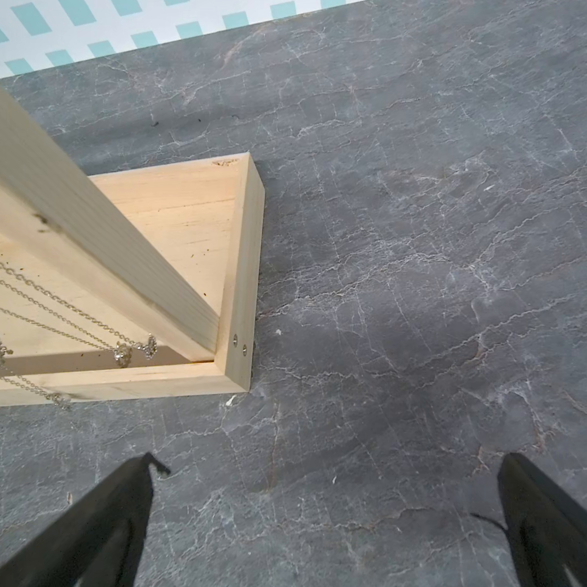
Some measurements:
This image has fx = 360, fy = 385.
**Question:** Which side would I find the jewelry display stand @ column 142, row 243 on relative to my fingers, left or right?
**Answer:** left

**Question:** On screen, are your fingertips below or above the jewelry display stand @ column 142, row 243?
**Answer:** below

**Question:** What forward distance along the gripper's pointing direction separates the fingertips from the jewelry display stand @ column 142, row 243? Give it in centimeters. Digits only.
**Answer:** 6.5

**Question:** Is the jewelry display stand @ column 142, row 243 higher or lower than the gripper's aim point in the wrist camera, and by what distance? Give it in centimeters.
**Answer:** up 4.0

